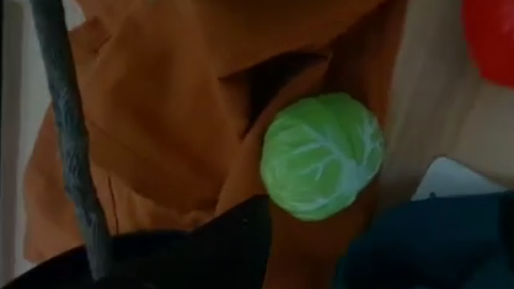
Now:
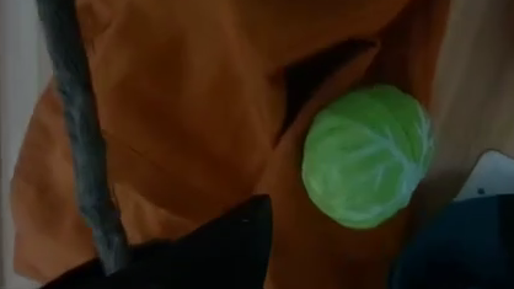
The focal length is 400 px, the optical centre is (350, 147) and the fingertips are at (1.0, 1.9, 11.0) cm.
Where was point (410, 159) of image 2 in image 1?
[349, 157]
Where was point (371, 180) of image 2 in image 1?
[312, 174]
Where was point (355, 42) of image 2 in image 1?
[307, 53]
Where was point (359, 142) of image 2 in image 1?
[302, 139]
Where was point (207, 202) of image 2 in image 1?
[187, 193]
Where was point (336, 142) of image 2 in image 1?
[284, 139]
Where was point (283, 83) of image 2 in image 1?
[247, 89]
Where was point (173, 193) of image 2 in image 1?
[158, 184]
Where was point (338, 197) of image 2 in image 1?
[286, 189]
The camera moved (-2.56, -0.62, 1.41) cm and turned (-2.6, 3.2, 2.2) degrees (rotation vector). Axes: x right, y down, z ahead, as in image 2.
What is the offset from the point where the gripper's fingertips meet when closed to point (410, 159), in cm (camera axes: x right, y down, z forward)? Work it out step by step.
In image 1: (349, 157)
Lens distortion: small
Corrected for the turn = (349, 157) rotated by (2.6, -3.2, -2.2) degrees = (327, 139)
Shift in x = 327 - 410 = -83 px
Pixels from centre = 327 - 350 = -23 px
Depth = (focal length * move right - pixels from centre * move ahead) / shift = (400 * (-2.56) - (-23) * 1.41) / (-83) = (-1024 - (-32.43)) / (-83) = -991.57 / (-83) = 11.9 cm
Right of the camera = (x - centre x) * depth / focal length = (410 - 350) * 11.9 / 400 = 1.8 cm
Down from the camera = (y - centre y) * depth / focal length = (159 - 147) * 11.9 / 400 = 0.4 cm
From the fingertips = (right, down, depth) - fingertips = (1.8, 0.4, 11.9) - (1.0, 1.9, 11.0) = (0.8, -1.5, 0.9) cm
Between the fingers? maybe
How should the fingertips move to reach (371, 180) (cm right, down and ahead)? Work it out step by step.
In image 1: (312, 174)
Lens distortion: small
Corrected for the turn = (312, 174) rotated by (2.6, -3.2, -2.2) degrees = (290, 158)
Shift in x = 290 - 371 = -81 px
Pixels from centre = 290 - 350 = -60 px
Depth = (focal length * move right - pixels from centre * move ahead) / shift = (400 * (-2.56) - (-60) * 1.41) / (-81) = (-1024 - (-84.6)) / (-81) = -939.4 / (-81) = 11.6 cm
Right of the camera = (x - centre x) * depth / focal length = (371 - 350) * 11.6 / 400 = 0.6 cm
Down from the camera = (y - centre y) * depth / focal length = (180 - 147) * 11.6 / 400 = 1.0 cm
From the fingertips = (right, down, depth) - fingertips = (0.6, 1.0, 11.6) - (1.0, 1.9, 11.0) = (-0.4, -0.9, 0.6) cm
Between the fingers? maybe
